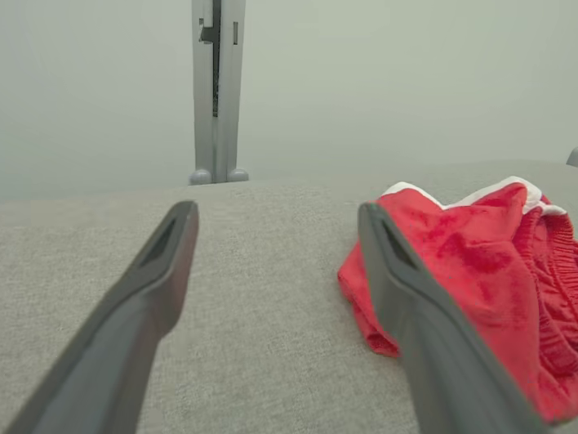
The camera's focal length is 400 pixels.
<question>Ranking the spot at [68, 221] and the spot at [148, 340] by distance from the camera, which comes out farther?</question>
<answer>the spot at [68, 221]</answer>
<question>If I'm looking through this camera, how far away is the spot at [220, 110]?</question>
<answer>about 69.3cm</answer>
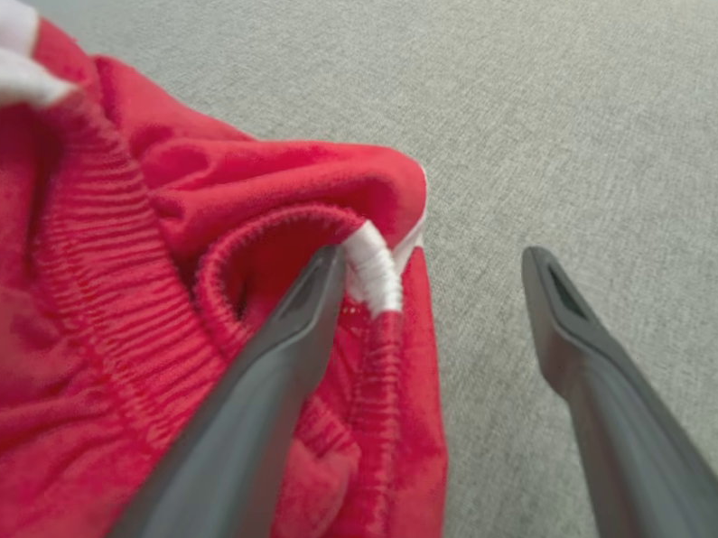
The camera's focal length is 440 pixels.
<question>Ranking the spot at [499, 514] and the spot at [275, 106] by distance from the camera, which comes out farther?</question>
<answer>the spot at [275, 106]</answer>
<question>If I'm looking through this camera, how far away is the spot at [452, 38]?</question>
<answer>about 21.8cm</answer>
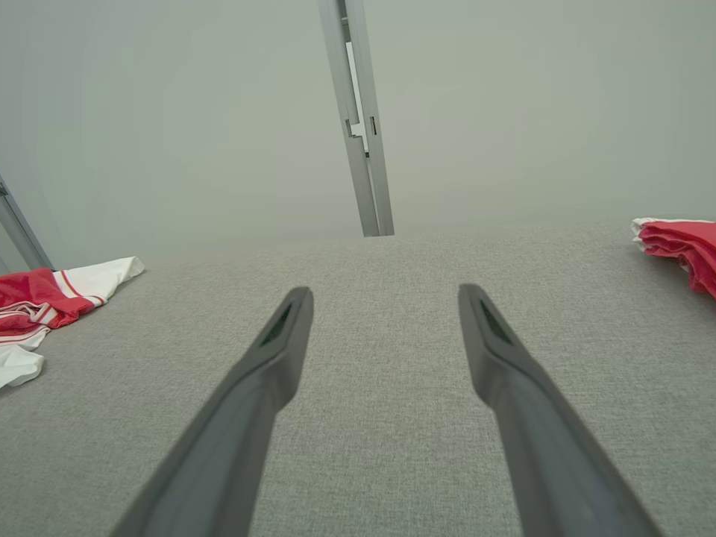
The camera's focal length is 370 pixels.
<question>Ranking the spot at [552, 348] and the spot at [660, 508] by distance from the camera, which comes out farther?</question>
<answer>the spot at [552, 348]</answer>
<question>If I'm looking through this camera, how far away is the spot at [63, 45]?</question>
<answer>about 81.2cm</answer>
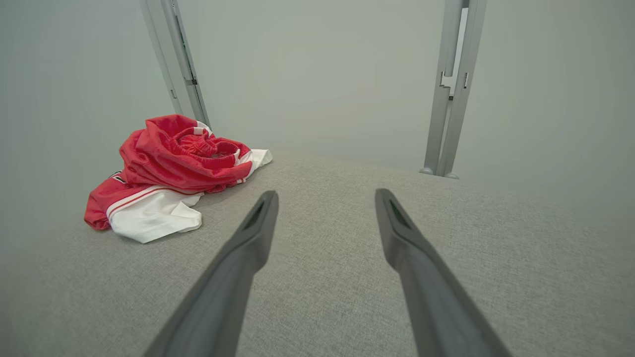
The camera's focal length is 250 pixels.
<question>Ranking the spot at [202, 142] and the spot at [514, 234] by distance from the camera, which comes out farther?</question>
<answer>the spot at [202, 142]</answer>
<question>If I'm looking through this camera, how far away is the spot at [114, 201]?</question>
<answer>about 34.4cm</answer>
